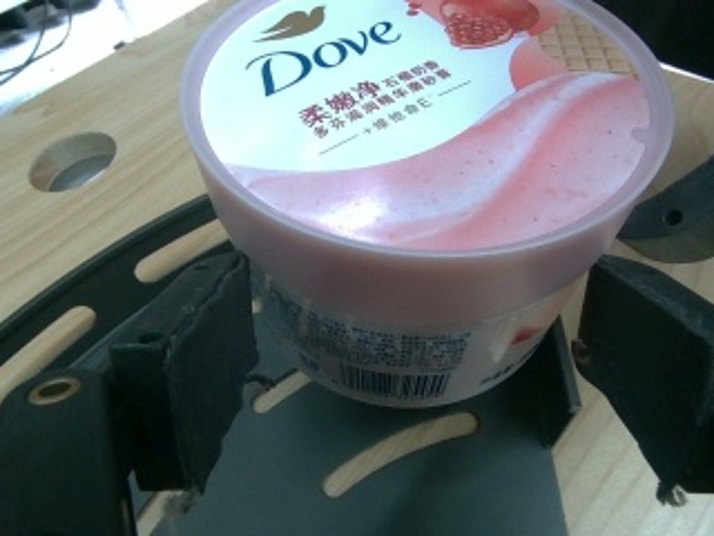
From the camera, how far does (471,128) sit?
77 mm

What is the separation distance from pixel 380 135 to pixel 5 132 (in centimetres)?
32.7

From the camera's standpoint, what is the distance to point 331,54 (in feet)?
0.29

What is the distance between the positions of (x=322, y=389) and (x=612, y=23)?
0.14m

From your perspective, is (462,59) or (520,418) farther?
(520,418)

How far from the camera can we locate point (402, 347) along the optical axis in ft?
0.27

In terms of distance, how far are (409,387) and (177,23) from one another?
0.37m

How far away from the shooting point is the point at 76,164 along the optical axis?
0.961 ft

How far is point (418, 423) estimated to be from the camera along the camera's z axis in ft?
0.55

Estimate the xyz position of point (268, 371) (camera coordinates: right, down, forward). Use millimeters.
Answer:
(-34, 40, 187)

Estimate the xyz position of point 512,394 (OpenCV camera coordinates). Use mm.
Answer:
(55, 45, 169)

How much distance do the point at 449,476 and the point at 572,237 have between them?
116mm

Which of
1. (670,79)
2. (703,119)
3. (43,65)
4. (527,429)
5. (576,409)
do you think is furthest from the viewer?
(43,65)

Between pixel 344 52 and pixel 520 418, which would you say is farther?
pixel 520 418

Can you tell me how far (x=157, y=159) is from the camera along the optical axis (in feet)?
0.90

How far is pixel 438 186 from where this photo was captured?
7.1 cm

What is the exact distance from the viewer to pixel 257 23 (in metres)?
0.09
